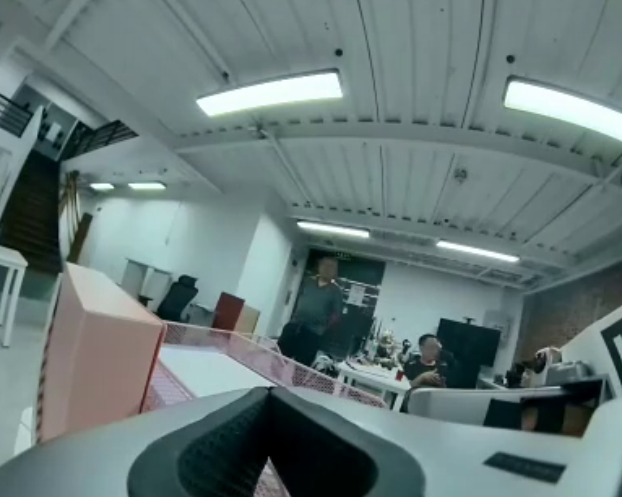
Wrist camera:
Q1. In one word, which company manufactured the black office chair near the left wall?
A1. Unknown; the photo does not show which company manufactured the chair.

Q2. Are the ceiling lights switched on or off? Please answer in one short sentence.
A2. The ceiling lights are switched on.

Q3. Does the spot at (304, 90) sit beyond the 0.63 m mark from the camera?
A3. yes

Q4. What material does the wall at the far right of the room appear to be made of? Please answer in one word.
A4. Brick

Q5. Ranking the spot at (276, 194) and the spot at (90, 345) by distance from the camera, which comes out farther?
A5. the spot at (276, 194)

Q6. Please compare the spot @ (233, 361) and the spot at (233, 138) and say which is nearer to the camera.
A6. the spot @ (233, 361)

